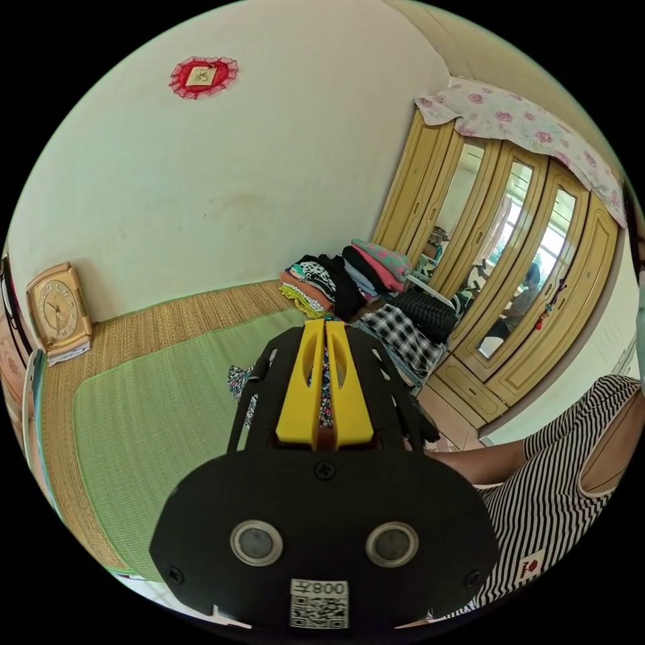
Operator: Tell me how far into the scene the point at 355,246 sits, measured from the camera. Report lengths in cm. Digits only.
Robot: 122.3
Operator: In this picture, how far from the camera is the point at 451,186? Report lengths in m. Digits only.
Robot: 0.992
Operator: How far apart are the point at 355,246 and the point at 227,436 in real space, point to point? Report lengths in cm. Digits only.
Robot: 126.4
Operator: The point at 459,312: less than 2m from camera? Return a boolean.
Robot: true
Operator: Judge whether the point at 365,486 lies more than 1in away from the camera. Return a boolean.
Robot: true
